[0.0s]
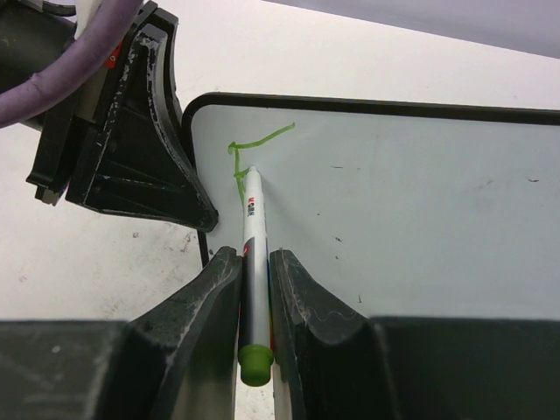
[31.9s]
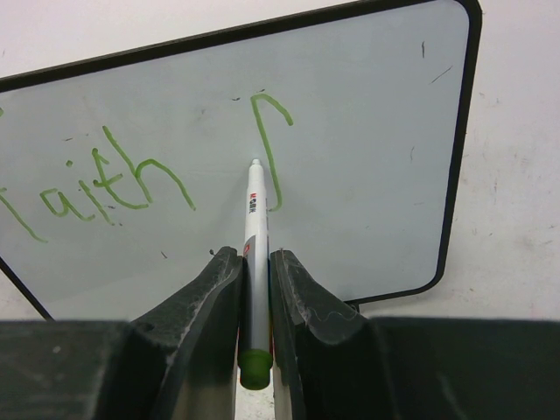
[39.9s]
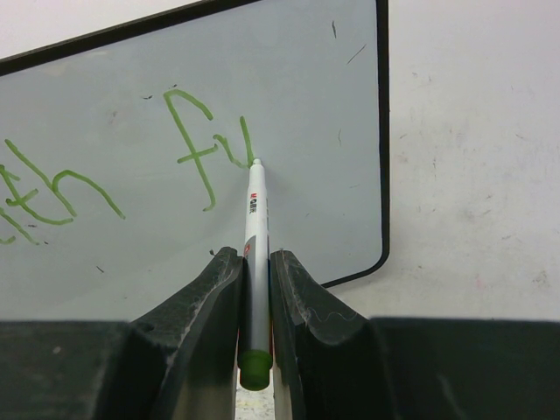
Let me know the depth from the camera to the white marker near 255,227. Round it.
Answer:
6 inches
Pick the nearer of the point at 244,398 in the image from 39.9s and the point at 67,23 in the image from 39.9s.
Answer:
The point at 244,398 in the image from 39.9s
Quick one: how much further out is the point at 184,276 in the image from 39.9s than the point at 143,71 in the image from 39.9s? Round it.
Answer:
4 inches
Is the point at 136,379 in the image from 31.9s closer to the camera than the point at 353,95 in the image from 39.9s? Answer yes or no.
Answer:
Yes
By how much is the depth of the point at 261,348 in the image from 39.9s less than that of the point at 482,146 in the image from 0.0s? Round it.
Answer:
3 inches
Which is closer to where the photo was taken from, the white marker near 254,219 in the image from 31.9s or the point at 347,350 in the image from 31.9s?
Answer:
The point at 347,350 in the image from 31.9s
